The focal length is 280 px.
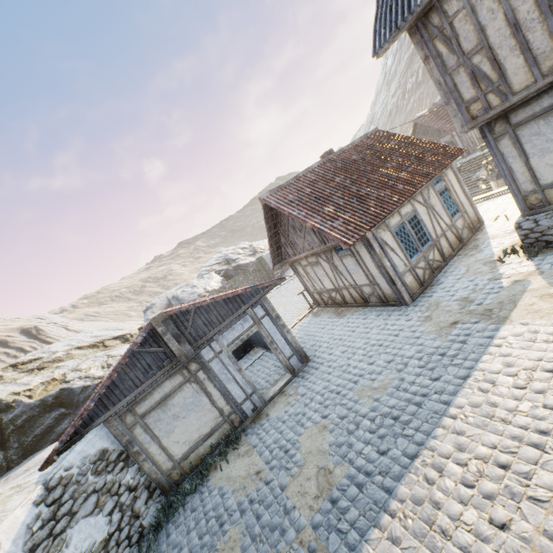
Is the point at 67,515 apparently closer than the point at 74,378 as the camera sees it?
Yes

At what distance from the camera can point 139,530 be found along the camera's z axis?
6984mm

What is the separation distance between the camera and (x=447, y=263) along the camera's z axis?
34.0ft

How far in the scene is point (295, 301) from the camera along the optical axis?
18.5m

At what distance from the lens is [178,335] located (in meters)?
8.16

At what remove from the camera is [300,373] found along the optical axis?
9.80 m

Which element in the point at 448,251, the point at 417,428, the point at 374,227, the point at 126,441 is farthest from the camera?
the point at 448,251

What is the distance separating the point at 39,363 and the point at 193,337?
17.5 metres

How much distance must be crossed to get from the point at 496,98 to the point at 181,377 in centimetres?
1094

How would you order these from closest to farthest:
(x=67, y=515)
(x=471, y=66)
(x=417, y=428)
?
(x=417, y=428)
(x=67, y=515)
(x=471, y=66)

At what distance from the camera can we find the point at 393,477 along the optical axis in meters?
4.80

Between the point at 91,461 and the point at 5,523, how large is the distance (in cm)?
165

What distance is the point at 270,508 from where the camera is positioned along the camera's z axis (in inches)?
225

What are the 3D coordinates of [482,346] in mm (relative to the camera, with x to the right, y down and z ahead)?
(4574, 1544, 6137)

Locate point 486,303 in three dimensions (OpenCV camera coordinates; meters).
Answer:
(5.51, 0.72, 7.27)

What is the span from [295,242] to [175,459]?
8.78 metres

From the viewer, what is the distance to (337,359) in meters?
9.15

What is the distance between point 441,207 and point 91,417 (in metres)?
13.4

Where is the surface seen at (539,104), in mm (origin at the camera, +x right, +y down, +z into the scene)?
(6126, -4013, 6438)

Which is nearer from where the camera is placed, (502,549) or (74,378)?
(502,549)

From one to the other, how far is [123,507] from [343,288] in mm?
9820

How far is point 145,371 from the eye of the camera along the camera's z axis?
798 cm
